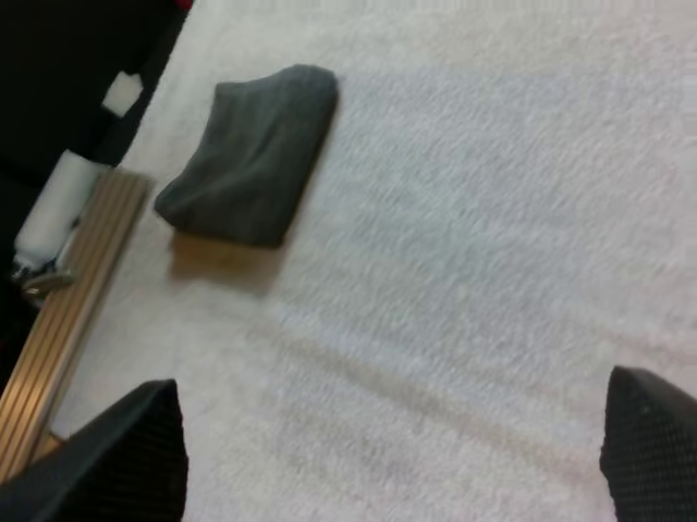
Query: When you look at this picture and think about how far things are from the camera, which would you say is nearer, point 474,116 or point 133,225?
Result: Point 474,116
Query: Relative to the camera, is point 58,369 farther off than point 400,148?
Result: Yes
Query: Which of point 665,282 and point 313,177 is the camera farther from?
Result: Point 313,177
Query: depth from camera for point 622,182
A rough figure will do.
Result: 39 cm
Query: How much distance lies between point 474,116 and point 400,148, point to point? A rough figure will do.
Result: 6 cm
